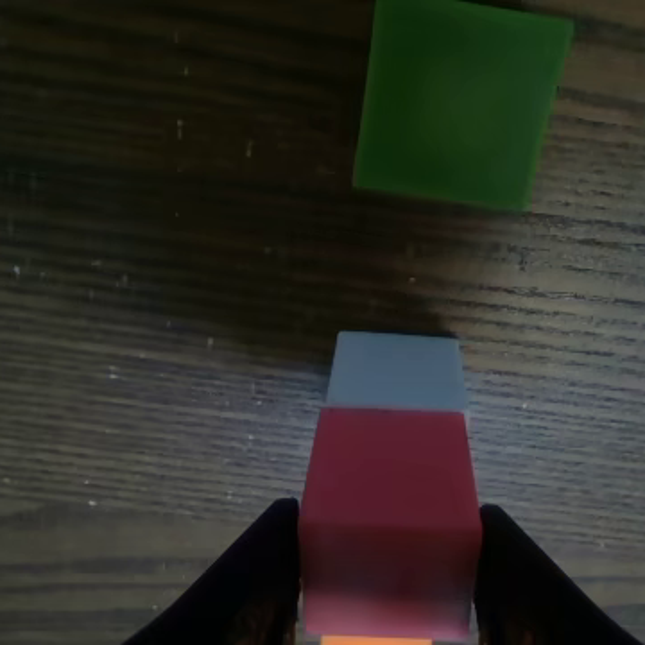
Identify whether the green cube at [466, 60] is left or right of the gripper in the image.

Right.

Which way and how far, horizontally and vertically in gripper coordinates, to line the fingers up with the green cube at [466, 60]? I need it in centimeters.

Go 1.0 centimeters to the right and 7.2 centimeters up.

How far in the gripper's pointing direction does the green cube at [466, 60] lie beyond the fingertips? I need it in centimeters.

1.4 centimeters ahead.

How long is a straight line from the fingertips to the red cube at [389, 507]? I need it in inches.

My estimate: 0.7 inches.

